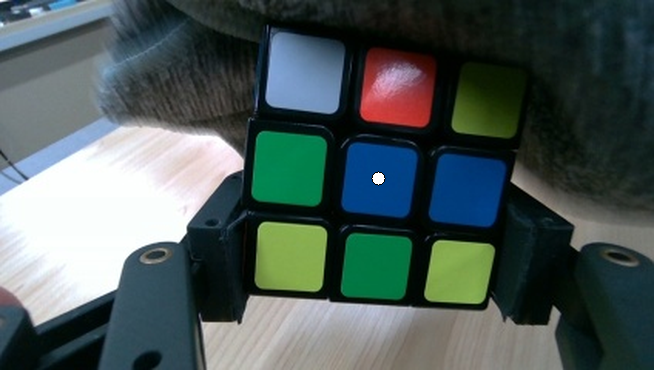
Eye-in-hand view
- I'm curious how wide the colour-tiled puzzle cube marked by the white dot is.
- 2.4 inches.
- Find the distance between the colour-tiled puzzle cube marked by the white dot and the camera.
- 3.0 inches.
